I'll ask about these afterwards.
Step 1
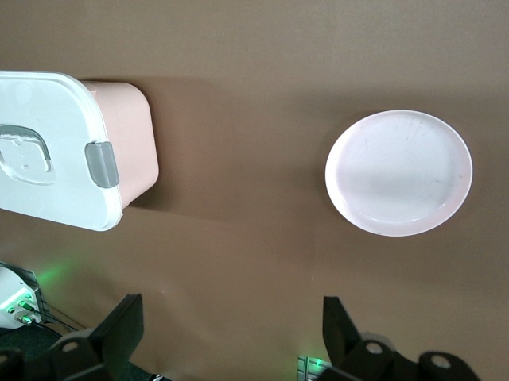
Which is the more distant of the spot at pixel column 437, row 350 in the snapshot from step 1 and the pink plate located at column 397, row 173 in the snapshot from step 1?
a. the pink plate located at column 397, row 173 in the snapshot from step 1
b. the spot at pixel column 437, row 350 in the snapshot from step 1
b

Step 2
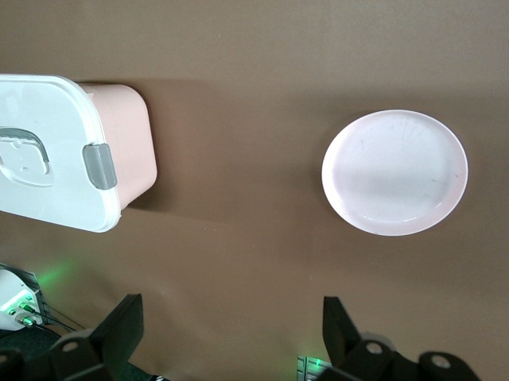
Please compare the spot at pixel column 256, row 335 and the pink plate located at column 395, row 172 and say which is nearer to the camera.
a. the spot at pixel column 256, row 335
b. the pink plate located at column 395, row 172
b

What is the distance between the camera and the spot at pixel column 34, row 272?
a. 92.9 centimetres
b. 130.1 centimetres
a

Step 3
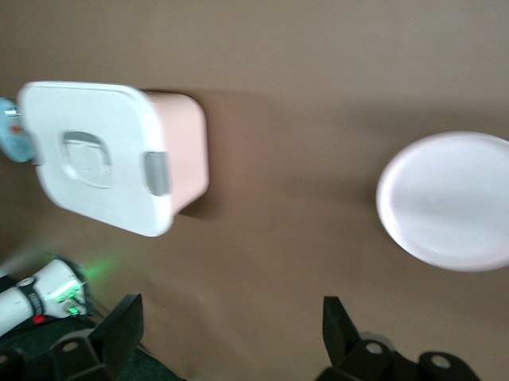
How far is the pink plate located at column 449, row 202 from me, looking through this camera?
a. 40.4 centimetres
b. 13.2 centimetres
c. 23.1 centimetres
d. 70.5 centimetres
a

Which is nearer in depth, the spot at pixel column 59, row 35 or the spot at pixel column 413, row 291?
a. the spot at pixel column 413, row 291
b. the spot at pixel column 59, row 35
a

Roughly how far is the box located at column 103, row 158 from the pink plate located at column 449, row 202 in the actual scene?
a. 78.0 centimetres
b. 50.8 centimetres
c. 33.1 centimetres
b

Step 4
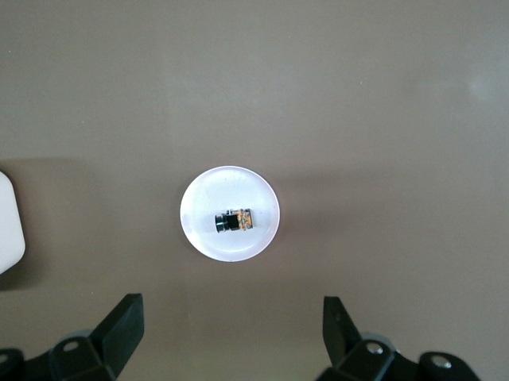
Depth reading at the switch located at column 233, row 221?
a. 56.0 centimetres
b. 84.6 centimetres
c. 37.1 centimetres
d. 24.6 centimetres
a

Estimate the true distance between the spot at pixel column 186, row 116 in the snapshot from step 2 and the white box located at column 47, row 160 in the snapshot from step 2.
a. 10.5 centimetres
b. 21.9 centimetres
b

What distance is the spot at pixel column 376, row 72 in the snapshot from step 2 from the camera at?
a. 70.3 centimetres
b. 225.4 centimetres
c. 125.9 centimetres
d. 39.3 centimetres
d

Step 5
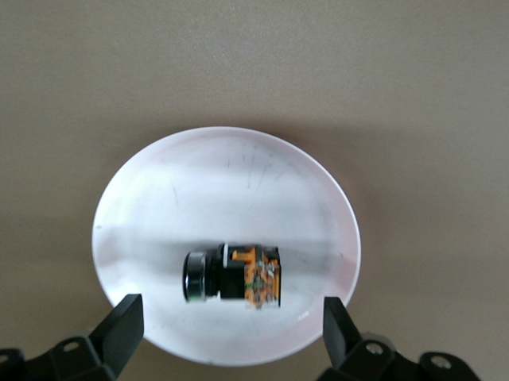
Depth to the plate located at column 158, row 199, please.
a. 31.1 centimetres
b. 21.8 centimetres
b

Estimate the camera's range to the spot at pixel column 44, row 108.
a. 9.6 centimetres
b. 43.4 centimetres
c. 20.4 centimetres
c

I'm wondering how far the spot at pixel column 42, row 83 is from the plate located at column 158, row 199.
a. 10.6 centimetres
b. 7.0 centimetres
a

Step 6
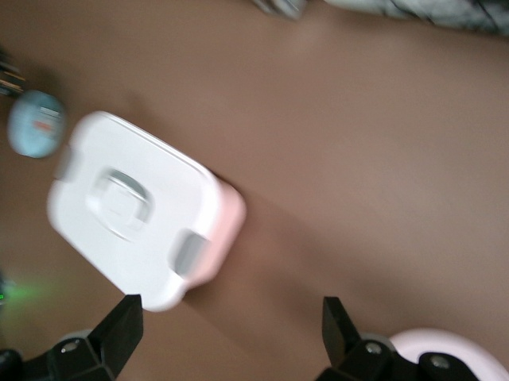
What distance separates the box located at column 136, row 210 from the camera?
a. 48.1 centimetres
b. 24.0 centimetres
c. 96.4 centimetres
a

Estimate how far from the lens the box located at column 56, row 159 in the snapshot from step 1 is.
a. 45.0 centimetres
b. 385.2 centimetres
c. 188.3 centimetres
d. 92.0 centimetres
a

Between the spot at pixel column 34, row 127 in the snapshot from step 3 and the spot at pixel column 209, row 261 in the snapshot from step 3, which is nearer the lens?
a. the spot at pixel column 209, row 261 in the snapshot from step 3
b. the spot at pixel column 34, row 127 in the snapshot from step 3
b

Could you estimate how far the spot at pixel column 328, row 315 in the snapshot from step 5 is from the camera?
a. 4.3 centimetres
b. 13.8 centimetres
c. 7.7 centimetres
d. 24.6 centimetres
b

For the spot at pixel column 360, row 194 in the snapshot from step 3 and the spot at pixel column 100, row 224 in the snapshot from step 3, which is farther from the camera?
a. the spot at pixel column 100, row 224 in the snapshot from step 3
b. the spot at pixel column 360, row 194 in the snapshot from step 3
a

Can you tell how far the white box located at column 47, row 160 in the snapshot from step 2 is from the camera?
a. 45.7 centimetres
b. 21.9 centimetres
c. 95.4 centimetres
a

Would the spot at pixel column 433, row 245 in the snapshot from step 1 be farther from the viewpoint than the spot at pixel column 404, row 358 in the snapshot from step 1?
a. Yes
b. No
a

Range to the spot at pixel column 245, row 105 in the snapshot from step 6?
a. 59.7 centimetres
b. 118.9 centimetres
a

